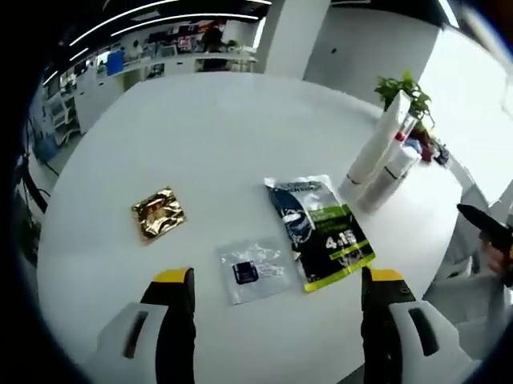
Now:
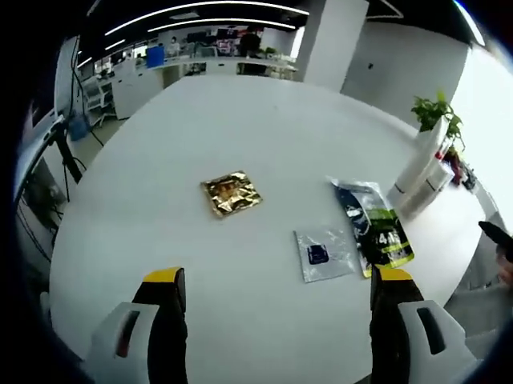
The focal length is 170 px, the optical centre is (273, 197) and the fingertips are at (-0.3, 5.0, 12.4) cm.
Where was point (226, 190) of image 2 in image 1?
[153, 211]
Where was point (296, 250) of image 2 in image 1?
[220, 270]
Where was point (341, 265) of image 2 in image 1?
[274, 281]
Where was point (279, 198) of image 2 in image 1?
[204, 211]
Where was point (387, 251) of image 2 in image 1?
[337, 257]
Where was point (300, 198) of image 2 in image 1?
[227, 209]
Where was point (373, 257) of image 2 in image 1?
[317, 267]
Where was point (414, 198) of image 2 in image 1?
[372, 189]
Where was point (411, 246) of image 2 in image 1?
[371, 244]
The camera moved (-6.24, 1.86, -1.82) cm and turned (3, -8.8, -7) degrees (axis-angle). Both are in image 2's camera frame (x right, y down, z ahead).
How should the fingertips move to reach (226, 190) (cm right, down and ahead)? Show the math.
Same point in image 1: (153, 211)
Lens distortion: too large to triangulate
Estimated depth ≈ 21.0 cm
Right of the camera ≈ -6.0 cm
Down from the camera ≈ -0.9 cm
From the fingertips = (right, down, depth) - fingertips = (-6.0, -0.9, 21.0) - (-0.3, 5.0, 12.4) = (-5.7, -5.9, 8.6) cm
Between the fingers? no
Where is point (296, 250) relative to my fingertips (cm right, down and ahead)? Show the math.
Same point in image 1: (220, 270)
Lens distortion: too large to triangulate
Estimated depth ≈ 17.5 cm
Right of the camera ≈ 2.4 cm
Down from the camera ≈ 5.7 cm
From the fingertips = (right, down, depth) - fingertips = (2.4, 5.7, 17.5) - (-0.3, 5.0, 12.4) = (2.7, 0.7, 5.1) cm
Between the fingers? no
